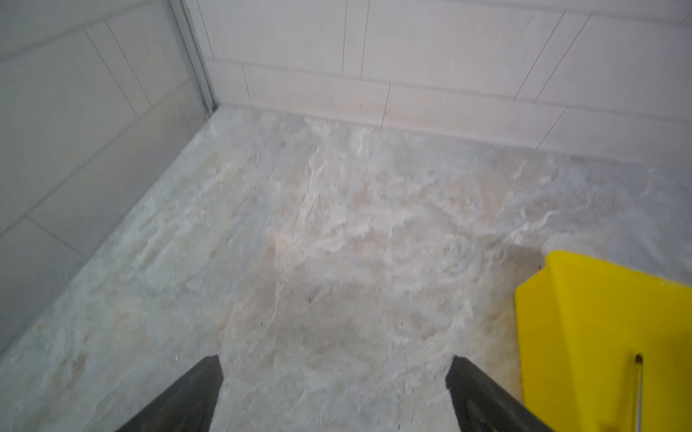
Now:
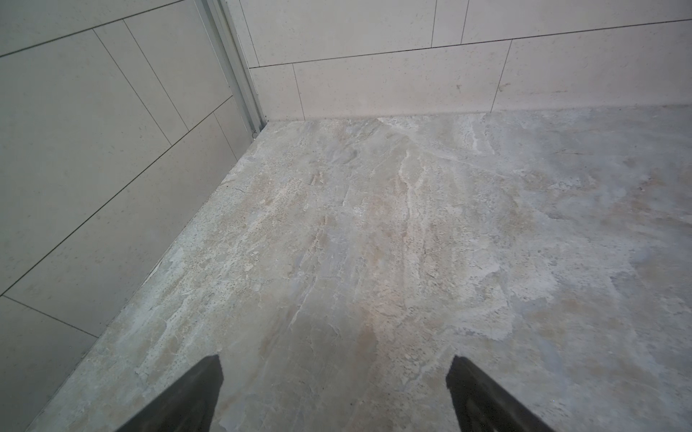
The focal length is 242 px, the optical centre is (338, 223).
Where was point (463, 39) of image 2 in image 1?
[361, 76]
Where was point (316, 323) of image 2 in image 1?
[243, 243]
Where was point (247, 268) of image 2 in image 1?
[201, 213]
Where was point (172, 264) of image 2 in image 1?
[146, 207]
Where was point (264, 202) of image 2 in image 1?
[214, 171]
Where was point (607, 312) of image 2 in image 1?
[383, 242]
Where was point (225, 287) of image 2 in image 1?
[187, 223]
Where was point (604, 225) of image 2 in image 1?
[402, 204]
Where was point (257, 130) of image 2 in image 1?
[210, 110]
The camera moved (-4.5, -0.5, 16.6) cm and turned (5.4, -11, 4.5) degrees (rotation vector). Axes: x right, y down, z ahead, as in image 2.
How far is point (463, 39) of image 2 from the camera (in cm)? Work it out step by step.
In image 1: (361, 76)
Lens distortion: small, but non-square pixels can throw off triangulation
Estimated depth ≈ 31.3 cm
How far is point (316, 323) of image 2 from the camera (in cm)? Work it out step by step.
In image 1: (243, 243)
Lens distortion: small, but non-square pixels can throw off triangulation
Estimated depth ≈ 18.5 cm
